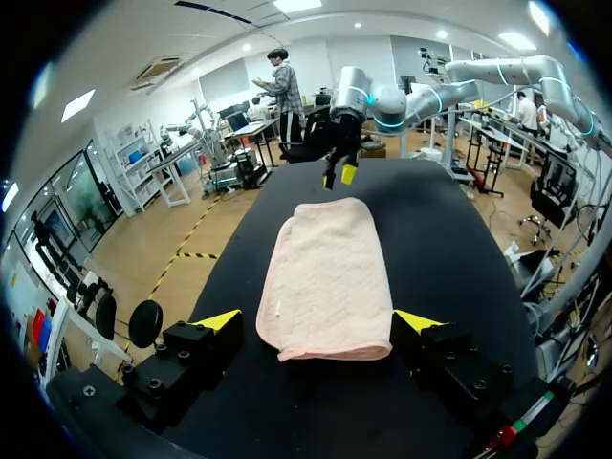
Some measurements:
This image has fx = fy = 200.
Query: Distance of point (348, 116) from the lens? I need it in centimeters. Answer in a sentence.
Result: In camera coordinates, point (348, 116) has a depth of 41.9 cm.
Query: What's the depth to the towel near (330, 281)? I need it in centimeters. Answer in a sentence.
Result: From the viewpoint of this photo, the towel near (330, 281) is 33.8 cm away.
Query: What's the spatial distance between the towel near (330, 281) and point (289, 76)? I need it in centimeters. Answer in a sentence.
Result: Measured point to point, the towel near (330, 281) and point (289, 76) are 233.8 cm apart.
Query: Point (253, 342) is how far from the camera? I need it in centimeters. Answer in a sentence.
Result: Relative to the camera, point (253, 342) sits at a depth of 28.3 cm.
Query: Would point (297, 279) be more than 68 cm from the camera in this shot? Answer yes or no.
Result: no
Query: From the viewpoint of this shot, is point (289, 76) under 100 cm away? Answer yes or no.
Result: no
